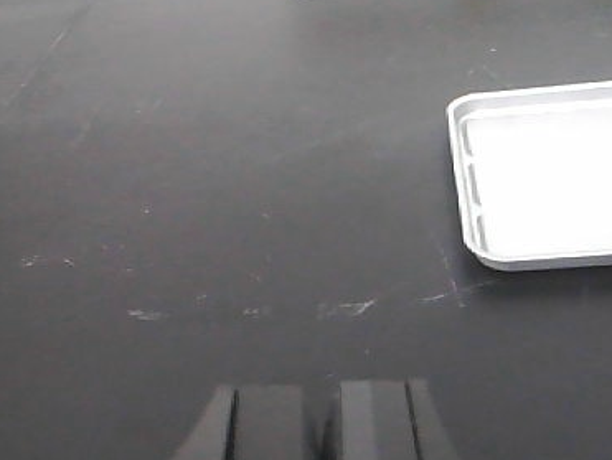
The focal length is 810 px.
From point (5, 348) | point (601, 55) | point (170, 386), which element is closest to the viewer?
point (170, 386)

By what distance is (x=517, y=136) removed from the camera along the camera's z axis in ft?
1.340

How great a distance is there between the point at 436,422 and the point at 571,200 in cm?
28.1

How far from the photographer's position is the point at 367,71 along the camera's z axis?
501 mm

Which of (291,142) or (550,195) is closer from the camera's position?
(550,195)

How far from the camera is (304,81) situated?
1.648ft

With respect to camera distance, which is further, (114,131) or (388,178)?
(114,131)

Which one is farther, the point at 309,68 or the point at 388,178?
the point at 309,68

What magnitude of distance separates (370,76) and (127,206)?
17.3 centimetres

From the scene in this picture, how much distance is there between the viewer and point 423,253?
0.351 metres

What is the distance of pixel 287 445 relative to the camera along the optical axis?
99mm

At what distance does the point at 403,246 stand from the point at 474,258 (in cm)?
3.2

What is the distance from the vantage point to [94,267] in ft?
1.241

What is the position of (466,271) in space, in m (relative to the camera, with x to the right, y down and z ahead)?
(0.067, 0.017, 0.336)

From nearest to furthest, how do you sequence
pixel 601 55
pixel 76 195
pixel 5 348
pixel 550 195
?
pixel 5 348, pixel 550 195, pixel 76 195, pixel 601 55

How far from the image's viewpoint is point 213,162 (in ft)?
1.442

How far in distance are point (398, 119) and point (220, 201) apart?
0.369 feet

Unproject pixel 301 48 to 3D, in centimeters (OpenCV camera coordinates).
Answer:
(-0.3, -12.2, 54.5)

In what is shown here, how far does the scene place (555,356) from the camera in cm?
29.2

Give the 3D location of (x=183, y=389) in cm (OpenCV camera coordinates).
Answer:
(-4.6, 6.1, 30.8)

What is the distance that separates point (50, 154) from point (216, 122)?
9.9 cm

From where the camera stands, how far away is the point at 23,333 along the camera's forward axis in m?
0.348

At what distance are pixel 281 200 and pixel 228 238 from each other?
3.6 centimetres
